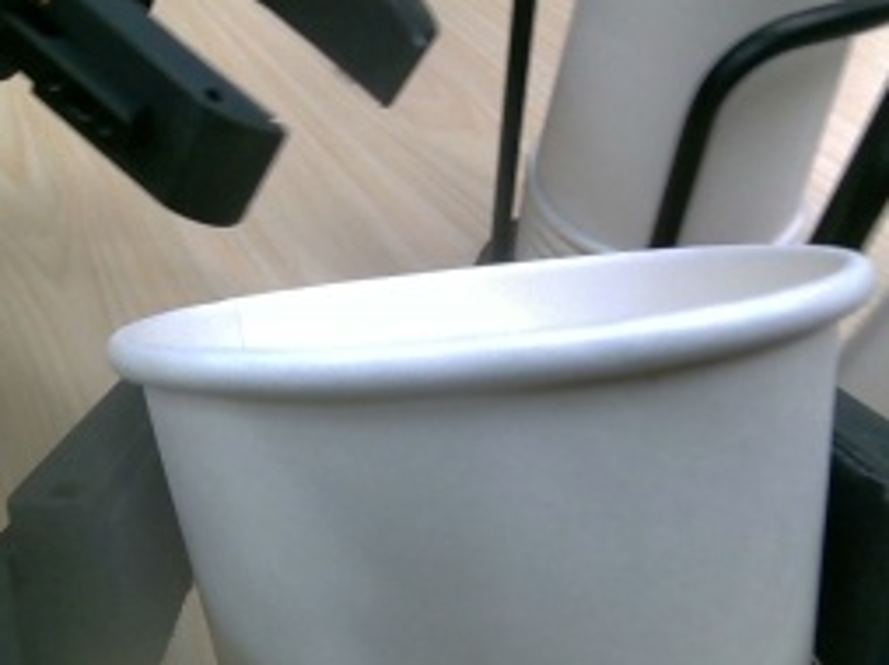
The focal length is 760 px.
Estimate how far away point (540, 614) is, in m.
0.06
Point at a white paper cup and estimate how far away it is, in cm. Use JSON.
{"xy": [498, 453], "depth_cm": 5.0}
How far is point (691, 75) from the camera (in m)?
0.15
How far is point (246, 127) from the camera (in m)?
0.11
